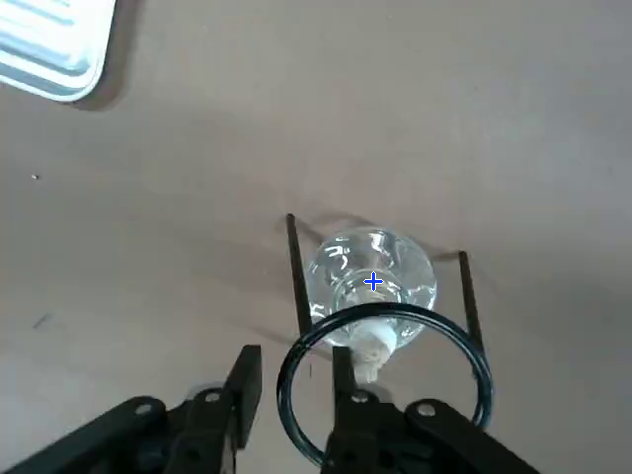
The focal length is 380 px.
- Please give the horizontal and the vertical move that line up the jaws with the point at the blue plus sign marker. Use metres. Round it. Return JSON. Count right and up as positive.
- {"right_m": 0.04, "up_m": 0.02}
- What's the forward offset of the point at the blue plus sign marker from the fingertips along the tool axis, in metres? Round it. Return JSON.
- {"answer_m": 0.05}
